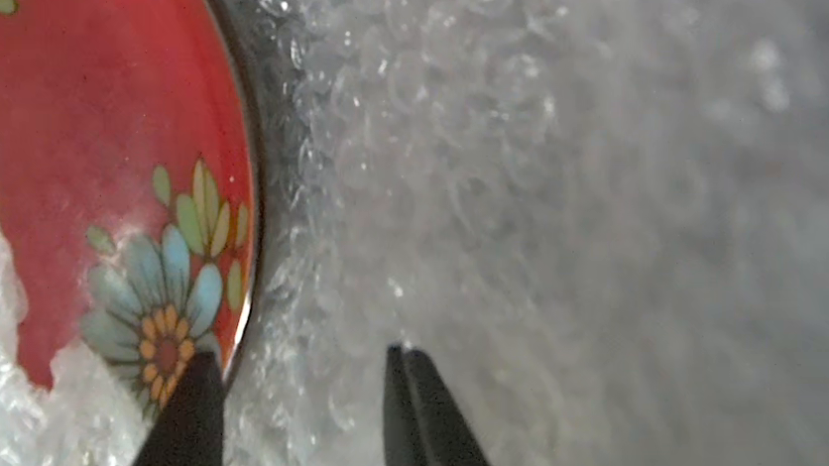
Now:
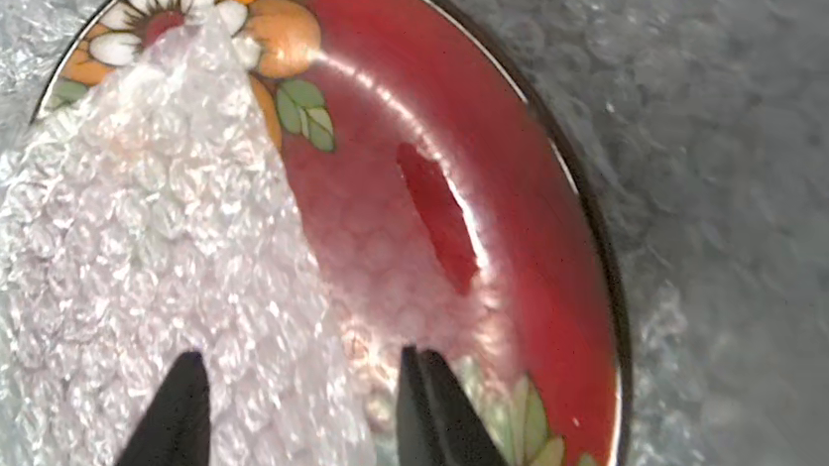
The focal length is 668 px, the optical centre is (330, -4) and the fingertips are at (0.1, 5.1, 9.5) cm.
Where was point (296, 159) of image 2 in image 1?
out of view
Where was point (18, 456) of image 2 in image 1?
out of view
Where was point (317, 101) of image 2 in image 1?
out of view
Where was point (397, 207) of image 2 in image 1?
[75, 45]
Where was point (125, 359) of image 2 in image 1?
out of view
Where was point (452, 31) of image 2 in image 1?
out of view
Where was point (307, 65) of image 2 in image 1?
out of view
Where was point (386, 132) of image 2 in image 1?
out of view
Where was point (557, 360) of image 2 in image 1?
[217, 129]
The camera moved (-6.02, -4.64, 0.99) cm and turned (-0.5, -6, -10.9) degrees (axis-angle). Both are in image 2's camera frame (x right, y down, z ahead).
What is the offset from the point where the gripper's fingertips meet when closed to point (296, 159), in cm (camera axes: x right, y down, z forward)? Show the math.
Match in image 1: out of view, so can't triangulate
Depth by eye ≈ 16.3 cm
Right of the camera ≈ -0.8 cm
Down from the camera ≈ 3.7 cm
Offset = (right, down, depth) - fingertips = (-0.8, 3.7, 16.3) - (0.1, 5.1, 9.5) = (-0.9, -1.4, 6.8) cm
Between the fingers? no
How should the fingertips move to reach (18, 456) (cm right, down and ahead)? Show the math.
Match in image 1: out of view, so can't triangulate
Depth by eye ≈ 17.1 cm
Right of the camera ≈ -8.0 cm
Down from the camera ≈ 11.0 cm
Offset = (right, down, depth) - fingertips = (-8.0, 11.0, 17.1) - (0.1, 5.1, 9.5) = (-8.1, 5.9, 7.6) cm
Between the fingers? no
